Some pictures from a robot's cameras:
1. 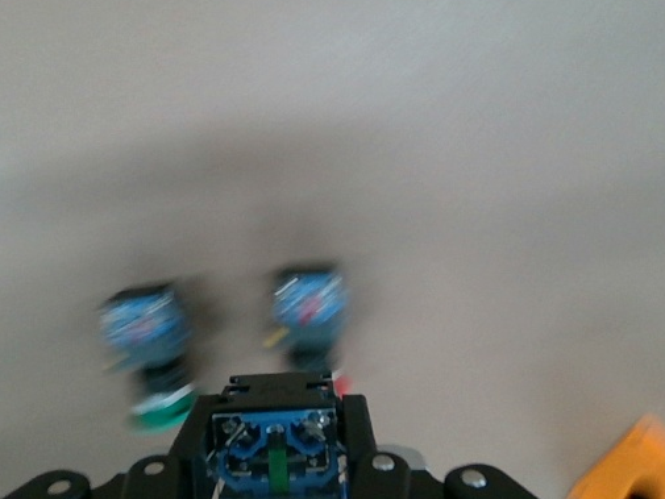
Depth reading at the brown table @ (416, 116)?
roughly 27.6 cm
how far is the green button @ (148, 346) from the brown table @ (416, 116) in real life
roughly 19.4 cm
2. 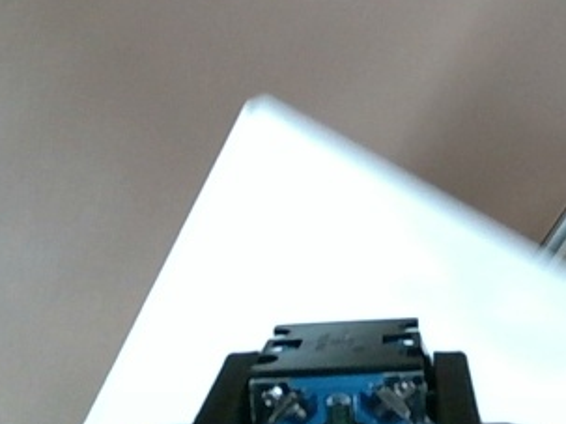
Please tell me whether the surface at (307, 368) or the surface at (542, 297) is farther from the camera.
the surface at (542, 297)
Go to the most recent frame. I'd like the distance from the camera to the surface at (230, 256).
roughly 29.1 cm
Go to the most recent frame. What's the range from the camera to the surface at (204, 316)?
roughly 30.4 cm
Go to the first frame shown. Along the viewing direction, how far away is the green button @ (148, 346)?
roughly 27.9 cm
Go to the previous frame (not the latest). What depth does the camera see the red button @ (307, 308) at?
roughly 27.5 cm
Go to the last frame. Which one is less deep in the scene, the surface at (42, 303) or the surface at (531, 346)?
the surface at (531, 346)
